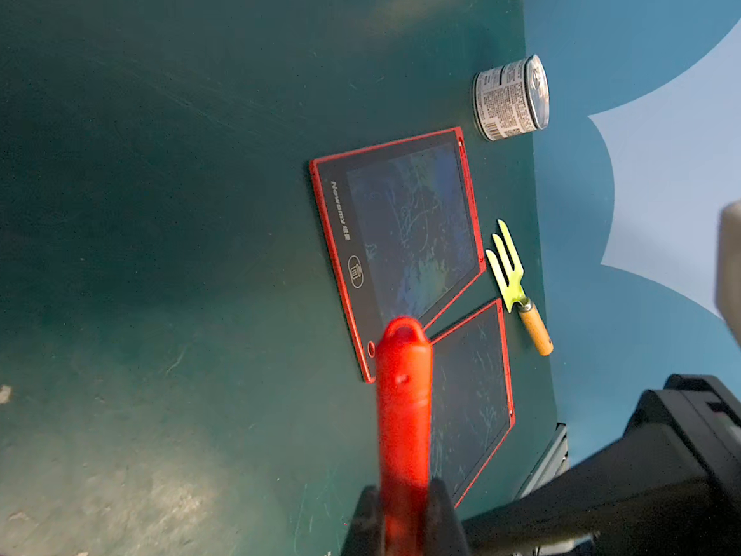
From the tips of the fingers, how far forward along the approach axis is the yellow garden fork @ (511, 288) in inches? Round it. Tell me briefly.
I'd say 15 inches.

Align with the yellow garden fork @ (511, 288): left or right? Tell me briefly.
Right, as far as I can tell.

Point the gripper at the red stylus @ (405, 352): going by the camera picture, up or down? Tell me briefly.
Shift up.

